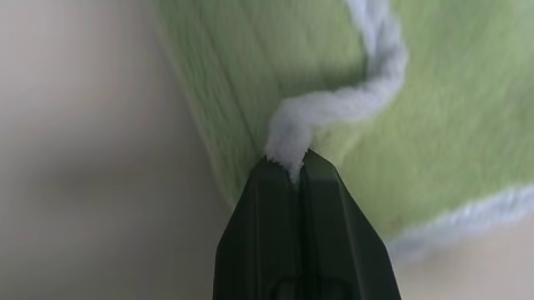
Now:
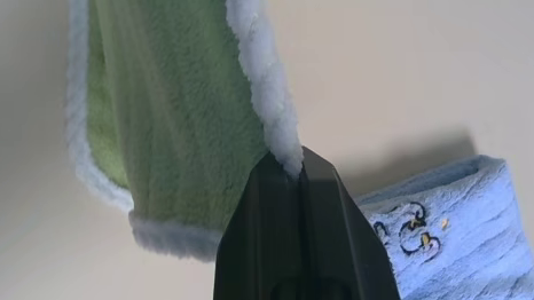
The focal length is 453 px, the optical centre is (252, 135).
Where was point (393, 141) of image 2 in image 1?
out of view
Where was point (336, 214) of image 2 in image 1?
on the gripper
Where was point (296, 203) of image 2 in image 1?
on the gripper
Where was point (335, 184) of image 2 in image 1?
on the gripper
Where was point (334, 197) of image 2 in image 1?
on the gripper
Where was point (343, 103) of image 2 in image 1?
out of view
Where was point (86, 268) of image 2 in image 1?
out of view
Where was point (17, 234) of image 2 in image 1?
hidden
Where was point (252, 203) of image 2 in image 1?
on the gripper
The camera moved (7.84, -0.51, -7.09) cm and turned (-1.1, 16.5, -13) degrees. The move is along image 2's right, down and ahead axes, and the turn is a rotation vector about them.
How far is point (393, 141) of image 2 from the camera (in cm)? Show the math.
Match in image 1: out of view, so can't triangulate
Estimated depth ≈ 24.2 cm
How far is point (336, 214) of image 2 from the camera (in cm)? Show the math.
Match in image 1: it moves with the camera, so can't triangulate
Estimated depth ≈ 9.3 cm
